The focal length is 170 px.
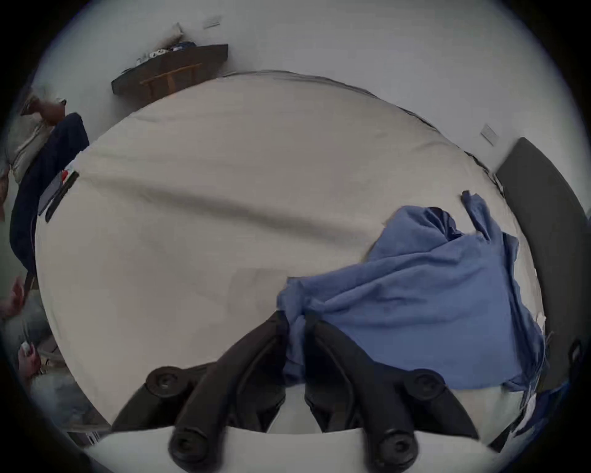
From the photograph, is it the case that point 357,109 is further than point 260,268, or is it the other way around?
point 357,109

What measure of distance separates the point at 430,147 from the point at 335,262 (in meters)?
0.62

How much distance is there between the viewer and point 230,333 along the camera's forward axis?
0.11m

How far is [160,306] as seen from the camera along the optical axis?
11.1cm

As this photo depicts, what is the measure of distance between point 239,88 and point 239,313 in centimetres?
71.4

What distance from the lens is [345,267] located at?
0.502 ft

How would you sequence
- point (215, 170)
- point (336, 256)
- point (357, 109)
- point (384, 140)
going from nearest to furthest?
point (336, 256) → point (215, 170) → point (384, 140) → point (357, 109)

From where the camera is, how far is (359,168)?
9.80 inches

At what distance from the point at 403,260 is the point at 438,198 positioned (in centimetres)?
22.7

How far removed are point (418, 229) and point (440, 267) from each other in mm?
50

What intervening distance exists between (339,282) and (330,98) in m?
0.66

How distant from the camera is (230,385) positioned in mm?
44

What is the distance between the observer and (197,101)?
372mm

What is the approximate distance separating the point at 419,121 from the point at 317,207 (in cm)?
113.1

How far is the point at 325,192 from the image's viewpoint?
20.3 centimetres

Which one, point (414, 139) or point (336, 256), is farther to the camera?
point (414, 139)

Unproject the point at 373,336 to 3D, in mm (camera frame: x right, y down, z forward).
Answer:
(62, 80, 118)

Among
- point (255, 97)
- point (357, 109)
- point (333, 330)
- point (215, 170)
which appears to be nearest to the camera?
point (333, 330)

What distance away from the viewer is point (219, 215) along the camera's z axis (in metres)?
0.16

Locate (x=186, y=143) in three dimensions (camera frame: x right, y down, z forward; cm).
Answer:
(-18.4, -15.8, 23.0)

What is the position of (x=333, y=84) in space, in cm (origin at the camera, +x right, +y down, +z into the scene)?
(21.6, -88.1, 74.3)

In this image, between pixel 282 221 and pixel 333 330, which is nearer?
pixel 333 330

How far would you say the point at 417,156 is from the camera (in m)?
0.35
